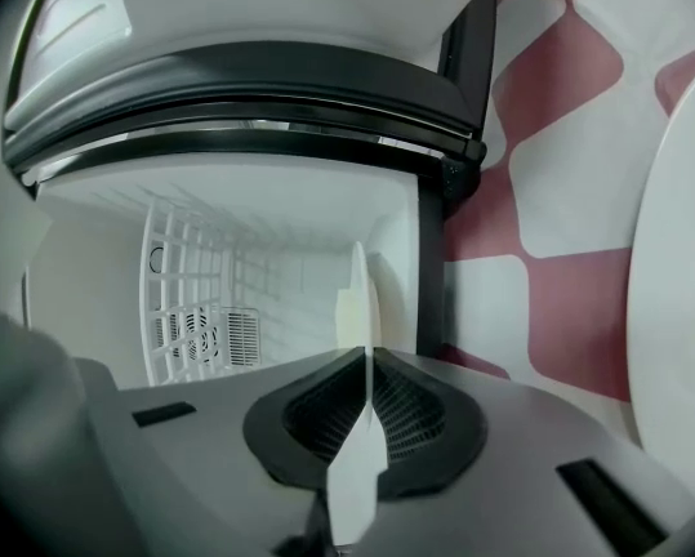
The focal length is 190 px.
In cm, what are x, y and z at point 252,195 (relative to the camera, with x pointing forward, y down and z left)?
(14.5, -6.6, 8.0)

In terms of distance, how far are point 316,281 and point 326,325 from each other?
0.075 m

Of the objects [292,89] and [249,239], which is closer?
[292,89]

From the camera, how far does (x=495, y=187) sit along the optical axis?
102 millimetres

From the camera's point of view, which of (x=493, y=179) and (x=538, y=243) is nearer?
(x=538, y=243)

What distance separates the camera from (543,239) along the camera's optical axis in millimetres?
74

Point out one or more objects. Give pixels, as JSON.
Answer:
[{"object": "plate", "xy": [353, 298]}]

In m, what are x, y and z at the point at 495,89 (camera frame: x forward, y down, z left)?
(0.079, -0.138, -0.106)

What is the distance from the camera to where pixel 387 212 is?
0.151m

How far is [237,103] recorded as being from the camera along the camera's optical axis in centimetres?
6.5

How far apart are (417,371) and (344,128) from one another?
0.119m

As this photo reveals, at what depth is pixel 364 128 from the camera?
78 millimetres

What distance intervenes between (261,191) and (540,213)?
0.189m

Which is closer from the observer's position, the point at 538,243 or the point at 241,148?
the point at 538,243

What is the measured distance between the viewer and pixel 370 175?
0.392 feet

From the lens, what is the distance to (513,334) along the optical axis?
9.4 cm

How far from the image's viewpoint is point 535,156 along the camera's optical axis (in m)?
0.068

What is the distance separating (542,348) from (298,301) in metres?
0.308
